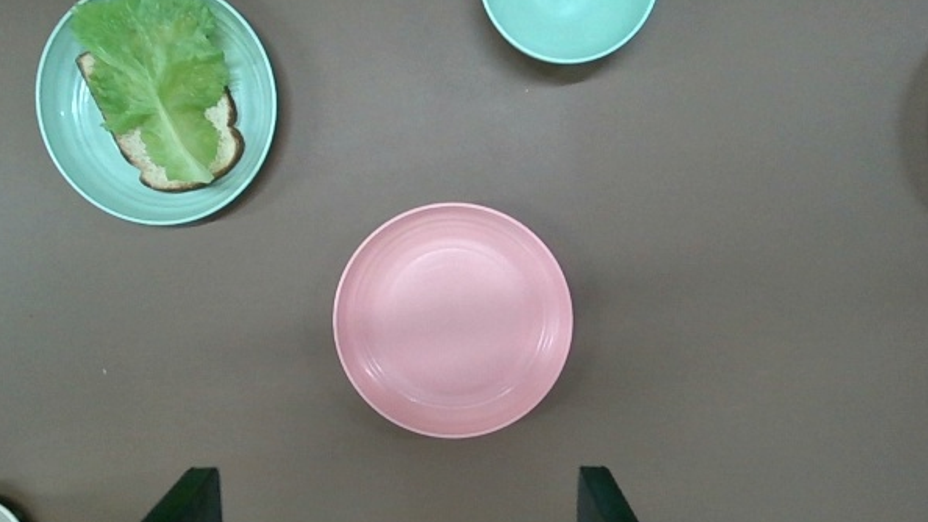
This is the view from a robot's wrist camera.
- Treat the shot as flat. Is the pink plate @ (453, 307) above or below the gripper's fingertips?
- Above.
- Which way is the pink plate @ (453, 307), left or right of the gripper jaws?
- Right.
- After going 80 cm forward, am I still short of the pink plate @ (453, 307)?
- Nope.
